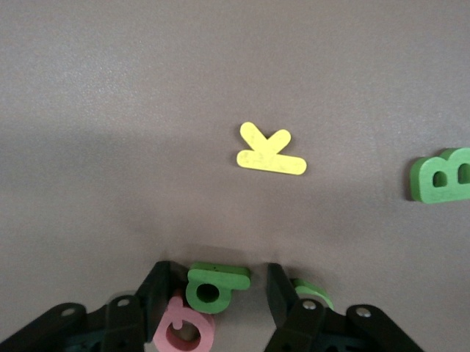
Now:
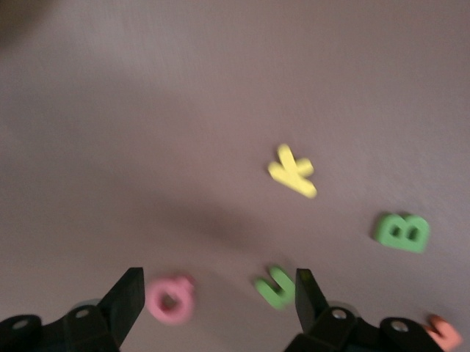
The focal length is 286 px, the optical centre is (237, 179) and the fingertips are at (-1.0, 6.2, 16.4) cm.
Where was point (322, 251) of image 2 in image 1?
[347, 239]
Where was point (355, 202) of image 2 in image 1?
[367, 160]
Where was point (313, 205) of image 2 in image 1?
[309, 183]
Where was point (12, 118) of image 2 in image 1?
out of view
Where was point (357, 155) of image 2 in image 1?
[346, 98]
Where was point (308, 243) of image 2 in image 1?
[322, 234]
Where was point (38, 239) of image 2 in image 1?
out of view
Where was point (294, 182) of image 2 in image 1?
[272, 162]
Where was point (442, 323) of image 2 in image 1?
out of view
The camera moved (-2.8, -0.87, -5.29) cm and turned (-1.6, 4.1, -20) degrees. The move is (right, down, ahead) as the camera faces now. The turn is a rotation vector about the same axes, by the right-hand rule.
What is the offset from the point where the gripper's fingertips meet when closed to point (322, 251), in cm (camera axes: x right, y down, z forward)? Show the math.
In image 1: (347, 239)
Lens distortion: small
Without the rotation = (347, 239) rotated by (1.6, -4.1, 20) degrees = (299, 259)
Shift in x = 299 − 322 = -23 px
Pixels from centre = 299 − 237 = 62 px
Depth = (focal length × move right − pixels from centre × move ahead) / shift = (286 × (-2.8) − 62 × (-5.29)) / (-23) = (-800.8 − (-327.98)) / (-23) = -472.82 / (-23) = 20.6 cm
Right of the camera = (x − centre x) × depth / focal length = (322 − 237) × 20.6 / 286 = 6.1 cm
Down from the camera = (y − centre y) × depth / focal length = (251 − 179) × 20.6 / 286 = 5.2 cm
From the fingertips = (right, down, depth) − fingertips = (6.1, 5.2, 20.6) − (-1.0, 6.2, 16.4) = (7.1, -1.0, 4.2) cm
Between the fingers? no
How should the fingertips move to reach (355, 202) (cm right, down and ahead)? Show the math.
In image 1: (367, 160)
Lens distortion: small
Without the rotation = (367, 160) rotated by (1.6, -4.1, 20) degrees = (343, 194)
Shift in x = 343 − 355 = -12 px
Pixels from centre = 343 − 237 = 106 px
Depth = (focal length × move right − pixels from centre × move ahead) / shift = (286 × (-2.8) − 106 × (-5.29)) / (-12) = (-800.8 − (-560.74)) / (-12) = -240.06 / (-12) = 20.0 cm
Right of the camera = (x − centre x) × depth / focal length = (355 − 237) × 20.0 / 286 = 8.3 cm
Down from the camera = (y − centre y) × depth / focal length = (202 − 179) × 20.0 / 286 = 1.6 cm
From the fingertips = (right, down, depth) − fingertips = (8.3, 1.6, 20.0) − (-1.0, 6.2, 16.4) = (9.3, -4.6, 3.6) cm
Between the fingers? no
